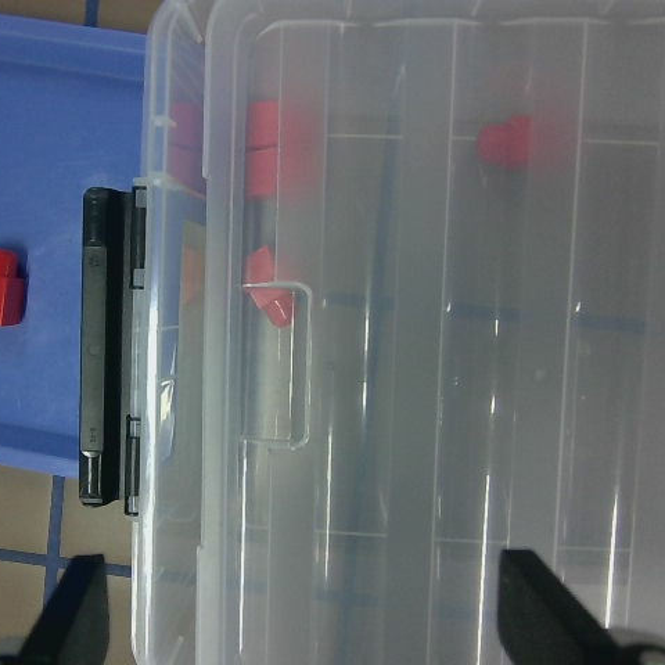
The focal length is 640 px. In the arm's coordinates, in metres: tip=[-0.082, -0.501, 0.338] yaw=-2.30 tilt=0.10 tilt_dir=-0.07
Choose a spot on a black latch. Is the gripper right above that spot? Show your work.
Black latch: pixel (101, 347)
Going straight down, the gripper lands at: (296, 394)
Error right in the image ≈ -0.106 m
Error up in the image ≈ 0.046 m
Image right, in the arm's axes = (cos(yaw), sin(yaw)) = (cos(-2.30), sin(-2.30)) = (-0.666, -0.746)
Image up, in the arm's axes = (-sin(yaw), cos(yaw)) = (0.746, -0.666)
Move = error right × image right + error up × image up = -0.106 × (-0.666, -0.746) + 0.046 × (0.746, -0.666) = (0.105, 0.048) m
New position = tip + move = (-0.082, -0.501) + (0.105, 0.048) = (0.023, -0.453) m
Distance to move = √(0.105² + 0.048²) = 0.115 m
Lined up (within 0.02 m)? 0.115 ≥ 0.02, so no
